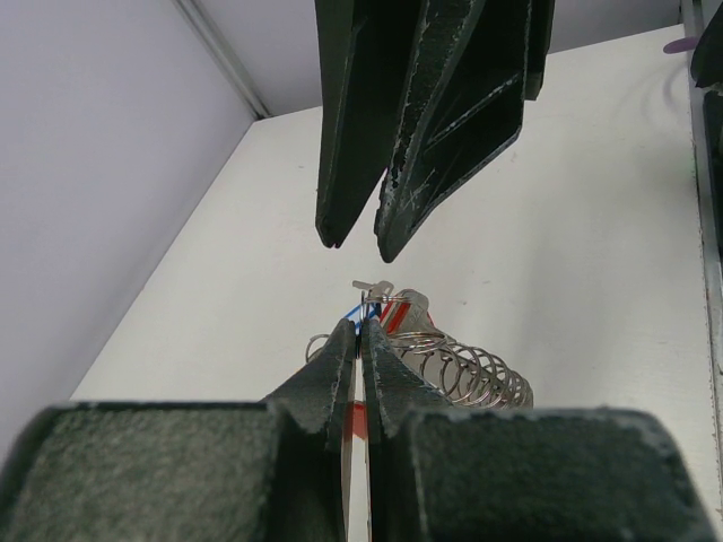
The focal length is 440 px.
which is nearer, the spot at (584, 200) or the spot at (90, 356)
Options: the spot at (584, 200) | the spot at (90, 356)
the spot at (584, 200)
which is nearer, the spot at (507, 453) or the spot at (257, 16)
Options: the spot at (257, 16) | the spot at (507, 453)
the spot at (507, 453)
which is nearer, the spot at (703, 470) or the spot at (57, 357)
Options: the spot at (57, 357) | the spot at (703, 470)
the spot at (703, 470)
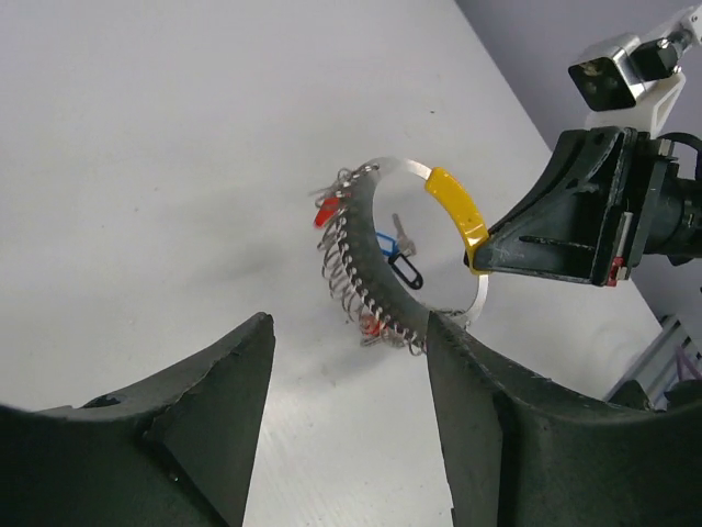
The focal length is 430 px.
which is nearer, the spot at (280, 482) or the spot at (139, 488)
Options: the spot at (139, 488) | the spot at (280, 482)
the spot at (139, 488)
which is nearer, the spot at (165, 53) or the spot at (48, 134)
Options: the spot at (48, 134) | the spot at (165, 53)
the spot at (48, 134)
